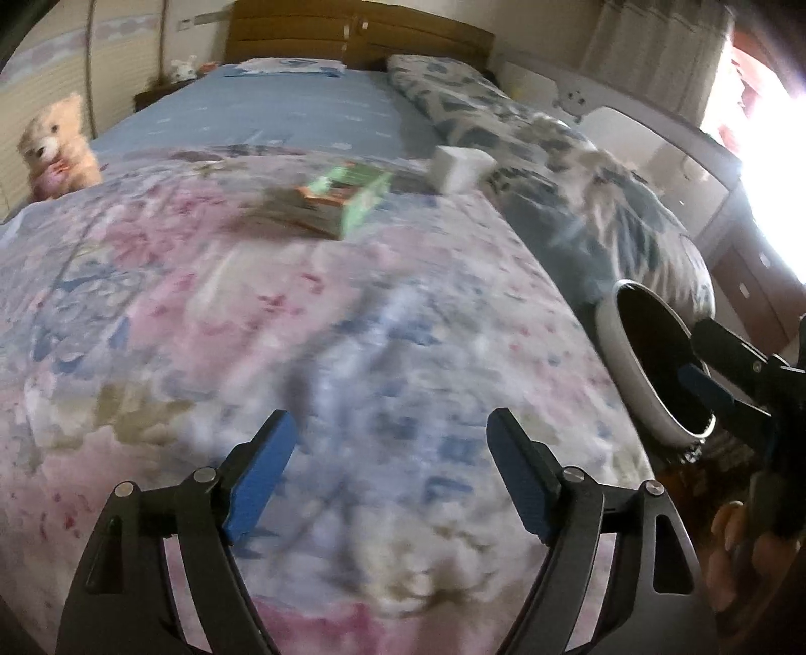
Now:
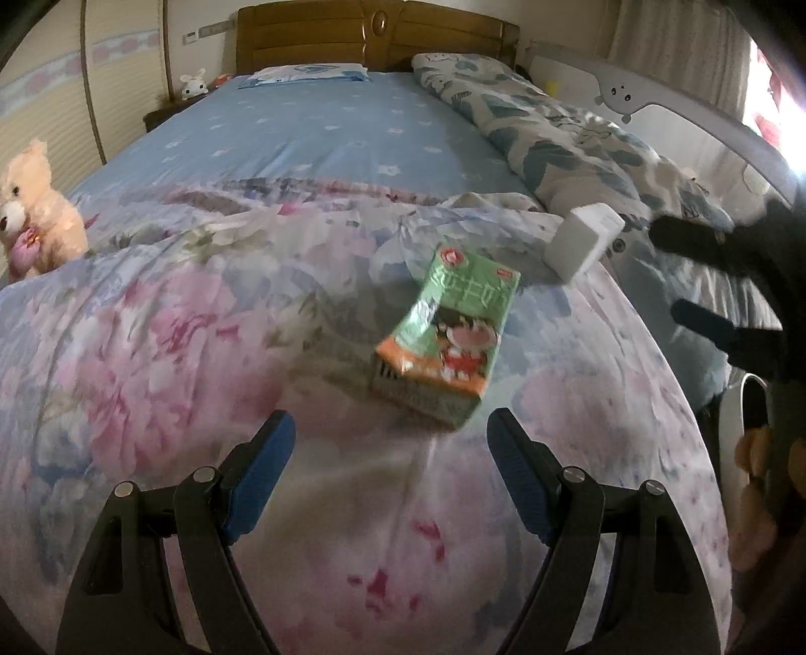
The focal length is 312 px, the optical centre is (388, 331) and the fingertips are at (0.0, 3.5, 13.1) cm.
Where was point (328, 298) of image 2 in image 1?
[279, 189]
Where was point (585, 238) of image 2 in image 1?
[447, 161]
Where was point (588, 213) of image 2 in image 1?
[453, 149]
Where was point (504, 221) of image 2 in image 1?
[406, 165]
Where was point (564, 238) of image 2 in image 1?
[436, 164]
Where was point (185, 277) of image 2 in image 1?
[192, 182]
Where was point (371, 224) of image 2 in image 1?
[313, 161]
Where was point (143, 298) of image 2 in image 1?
[162, 193]
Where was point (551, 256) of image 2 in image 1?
[431, 179]
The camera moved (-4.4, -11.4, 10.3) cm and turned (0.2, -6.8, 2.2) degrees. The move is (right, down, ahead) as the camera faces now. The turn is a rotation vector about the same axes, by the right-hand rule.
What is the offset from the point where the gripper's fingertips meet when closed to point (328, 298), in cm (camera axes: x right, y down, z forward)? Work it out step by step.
Match in image 1: (279, 189)
Lens distortion: too large to triangulate
Depth by eye ≈ 17.5 cm
Right of the camera = (x − centre x) × depth / focal length = (328 − 388) × 17.5 / 312 = -3.4 cm
Down from the camera = (y − centre y) × depth / focal length = (298 − 331) × 17.5 / 312 = -1.9 cm
From the fingertips = (right, down, depth) − fingertips = (-3.4, -1.9, 17.5) − (0.0, 3.5, 13.1) = (-3.4, -5.4, 4.4) cm
Would the fingertips close on that exact spot? no
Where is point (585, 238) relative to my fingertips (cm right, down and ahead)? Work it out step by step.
Match in image 1: (447, 161)
Lens distortion: too large to triangulate
Depth by eye ≈ 17.0 cm
Right of the camera ≈ 13.1 cm
Down from the camera ≈ -6.2 cm
From the fingertips = (right, down, depth) − fingertips = (13.1, -6.2, 17.0) − (0.0, 3.5, 13.1) = (13.1, -9.7, 3.9) cm
Would the fingertips close on that exact spot? no
